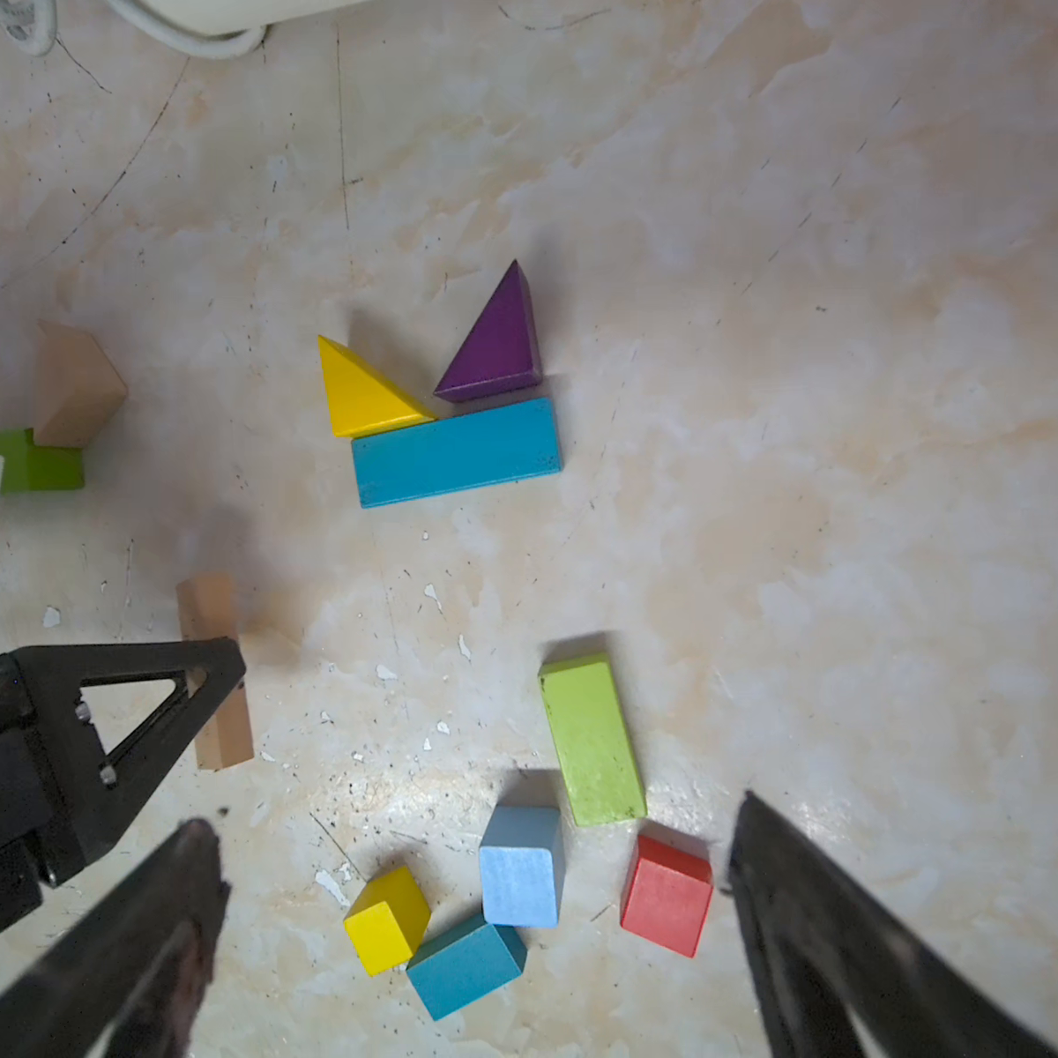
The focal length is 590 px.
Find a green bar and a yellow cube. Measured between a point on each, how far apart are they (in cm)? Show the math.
Green bar: at (577, 685), depth ≈ 24.5 cm
Yellow cube: at (389, 912), depth ≈ 25.9 cm
Difference in the image plane ≈ 12.5 cm
Depth difference = 25.9 - 24.5 = 1.4 cm
Total distance = √(difference in the image plane² + depth difference²) = √(12.5² + 1.4²) = 12.6 cm
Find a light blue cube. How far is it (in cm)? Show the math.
Position in the image: (525, 831)
Edges: (480, 865), (564, 868)
Size in pixels = √((564 - 480)² + (868 - 865)²) = 84 px
Real size ≈ 3.4 cm
Depth = focal length × real size / size in pixels = 590 × 3.4 / 84 = 23.9 cm
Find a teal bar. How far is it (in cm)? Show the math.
Position in the image: (495, 446)
Edges: (356, 471), (557, 434)
Size in pixels = √((557 - 356)² + (471 - 434)²) = 204 px
Real size ≈ 9.0 cm
Depth = focal length × real size / size in pixels = 590 × 9.0 / 204 = 26.0 cm
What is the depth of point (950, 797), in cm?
22.6
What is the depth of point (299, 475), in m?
0.289
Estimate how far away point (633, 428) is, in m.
0.251
